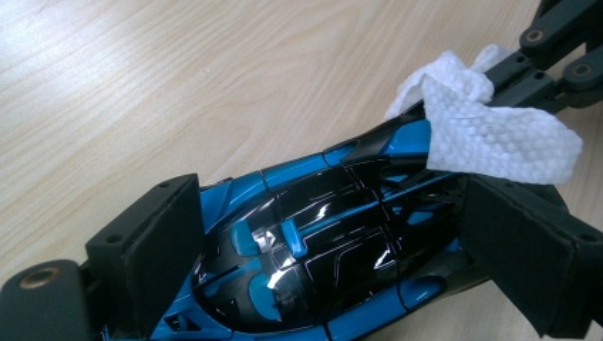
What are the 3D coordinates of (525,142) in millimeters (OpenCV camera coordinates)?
(76, -9, 104)

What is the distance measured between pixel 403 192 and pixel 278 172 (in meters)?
0.044

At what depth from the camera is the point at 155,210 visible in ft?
0.228

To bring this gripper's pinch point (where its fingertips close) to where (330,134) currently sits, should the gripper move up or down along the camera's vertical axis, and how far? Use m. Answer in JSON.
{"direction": "up", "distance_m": 0.025}

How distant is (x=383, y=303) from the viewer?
0.090m

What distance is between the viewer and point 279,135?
151 mm

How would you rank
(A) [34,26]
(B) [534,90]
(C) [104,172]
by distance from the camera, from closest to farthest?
1. (B) [534,90]
2. (C) [104,172]
3. (A) [34,26]

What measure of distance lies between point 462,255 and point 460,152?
36 mm

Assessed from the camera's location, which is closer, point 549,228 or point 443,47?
point 549,228

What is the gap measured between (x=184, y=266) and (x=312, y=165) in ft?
0.177

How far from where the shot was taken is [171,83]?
0.167m

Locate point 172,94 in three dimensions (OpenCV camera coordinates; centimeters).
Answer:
(-6.8, -4.0, 16.2)

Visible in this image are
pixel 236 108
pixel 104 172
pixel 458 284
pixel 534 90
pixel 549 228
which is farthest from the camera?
pixel 236 108

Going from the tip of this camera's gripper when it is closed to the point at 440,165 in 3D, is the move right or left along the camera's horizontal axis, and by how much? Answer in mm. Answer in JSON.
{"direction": "right", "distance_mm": 39}

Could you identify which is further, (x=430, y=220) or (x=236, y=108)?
(x=236, y=108)

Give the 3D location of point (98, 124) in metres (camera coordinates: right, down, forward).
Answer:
(-0.100, -0.023, 0.150)

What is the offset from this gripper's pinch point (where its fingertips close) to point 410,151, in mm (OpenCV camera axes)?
(31, -15, 1)

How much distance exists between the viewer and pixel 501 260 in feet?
0.238

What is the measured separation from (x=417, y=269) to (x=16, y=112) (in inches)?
7.67

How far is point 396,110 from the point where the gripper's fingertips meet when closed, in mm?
62

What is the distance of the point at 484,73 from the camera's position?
129 millimetres

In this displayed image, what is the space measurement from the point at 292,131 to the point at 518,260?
107 mm

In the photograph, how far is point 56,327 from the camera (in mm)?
46

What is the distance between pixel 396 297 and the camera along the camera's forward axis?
91 millimetres

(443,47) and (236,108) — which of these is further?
(443,47)

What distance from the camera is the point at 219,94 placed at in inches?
6.43

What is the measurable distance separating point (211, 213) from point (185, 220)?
2.3 cm
